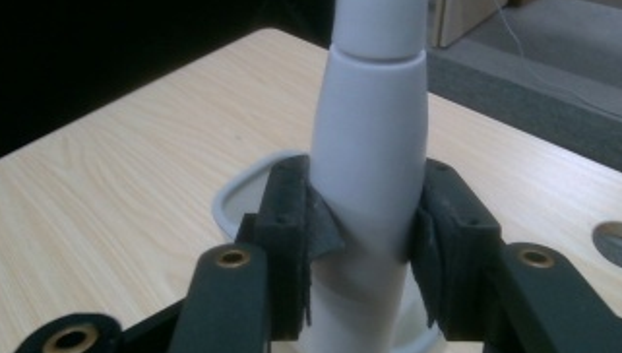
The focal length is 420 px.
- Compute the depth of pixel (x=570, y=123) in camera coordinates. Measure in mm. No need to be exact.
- About 1497 mm from the camera.
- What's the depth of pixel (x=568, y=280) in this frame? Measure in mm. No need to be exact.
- I'd estimate 64 mm.
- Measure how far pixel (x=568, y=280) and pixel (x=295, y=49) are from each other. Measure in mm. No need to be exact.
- Close to 566 mm.
